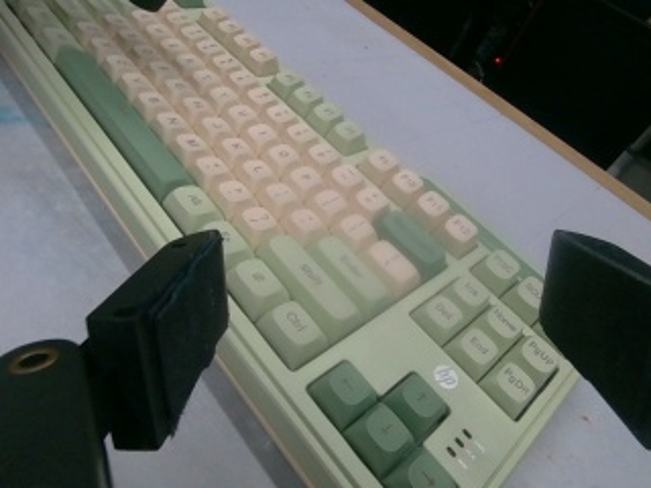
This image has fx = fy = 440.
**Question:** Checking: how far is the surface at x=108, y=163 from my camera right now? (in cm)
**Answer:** 20 centimetres

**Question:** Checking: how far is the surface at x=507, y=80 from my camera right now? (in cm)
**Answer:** 184 centimetres

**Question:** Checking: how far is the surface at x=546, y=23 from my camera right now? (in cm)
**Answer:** 168 centimetres

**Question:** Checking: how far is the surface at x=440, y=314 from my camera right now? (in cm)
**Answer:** 18 centimetres

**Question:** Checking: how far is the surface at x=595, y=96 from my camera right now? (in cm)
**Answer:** 152 centimetres

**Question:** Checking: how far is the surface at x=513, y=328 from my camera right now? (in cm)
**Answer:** 18 centimetres

